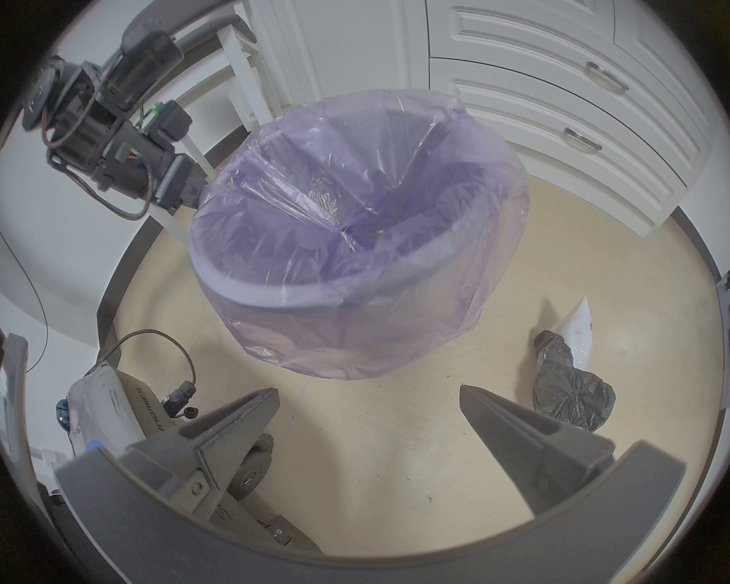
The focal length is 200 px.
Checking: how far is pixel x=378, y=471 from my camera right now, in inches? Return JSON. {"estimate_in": 8.7}
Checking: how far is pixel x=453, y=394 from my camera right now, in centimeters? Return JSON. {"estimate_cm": 25.1}
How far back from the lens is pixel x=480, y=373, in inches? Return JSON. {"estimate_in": 10.0}
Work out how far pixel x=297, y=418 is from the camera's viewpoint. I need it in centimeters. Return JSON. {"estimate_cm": 26.8}
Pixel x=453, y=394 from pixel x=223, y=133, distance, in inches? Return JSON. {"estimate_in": 53.8}
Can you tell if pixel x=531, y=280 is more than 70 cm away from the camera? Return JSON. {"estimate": false}
